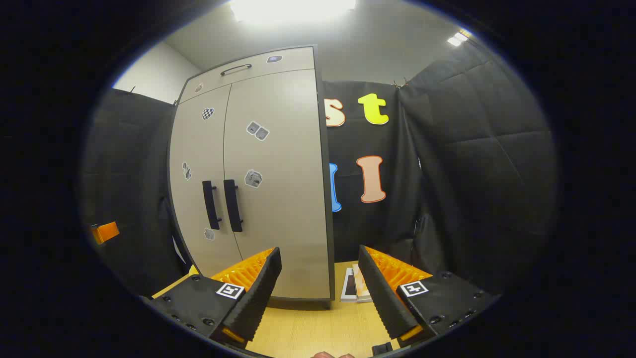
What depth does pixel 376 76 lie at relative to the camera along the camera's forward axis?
0.90 metres

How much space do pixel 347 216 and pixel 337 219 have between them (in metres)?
0.06

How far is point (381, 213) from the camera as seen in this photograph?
0.93 metres

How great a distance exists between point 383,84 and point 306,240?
3.950 ft

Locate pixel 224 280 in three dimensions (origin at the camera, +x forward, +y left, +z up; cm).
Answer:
(7.4, 6.4, -7.5)

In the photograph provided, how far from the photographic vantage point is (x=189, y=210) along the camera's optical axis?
0.36 m

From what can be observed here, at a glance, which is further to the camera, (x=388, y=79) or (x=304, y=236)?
(x=388, y=79)

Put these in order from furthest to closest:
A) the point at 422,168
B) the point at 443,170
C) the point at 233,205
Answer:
the point at 422,168 → the point at 443,170 → the point at 233,205

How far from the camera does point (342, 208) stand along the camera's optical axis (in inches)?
36.01

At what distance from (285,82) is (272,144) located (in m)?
0.20

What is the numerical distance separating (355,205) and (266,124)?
73.4 centimetres

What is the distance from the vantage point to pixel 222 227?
0.37 metres

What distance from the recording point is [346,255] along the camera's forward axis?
3.053 feet

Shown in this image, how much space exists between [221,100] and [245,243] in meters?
0.47

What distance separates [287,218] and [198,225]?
0.30 meters

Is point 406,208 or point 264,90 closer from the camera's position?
point 264,90

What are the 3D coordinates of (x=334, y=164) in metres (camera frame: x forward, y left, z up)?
(0.881, -0.086, 0.112)

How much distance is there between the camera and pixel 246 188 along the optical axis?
358mm

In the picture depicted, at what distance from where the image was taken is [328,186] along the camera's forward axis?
0.35 metres

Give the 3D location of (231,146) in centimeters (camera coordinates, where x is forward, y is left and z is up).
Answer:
(35.1, 22.2, 10.2)

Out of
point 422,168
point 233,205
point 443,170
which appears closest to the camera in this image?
point 233,205

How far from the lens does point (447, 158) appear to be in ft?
1.89

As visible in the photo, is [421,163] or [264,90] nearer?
[264,90]
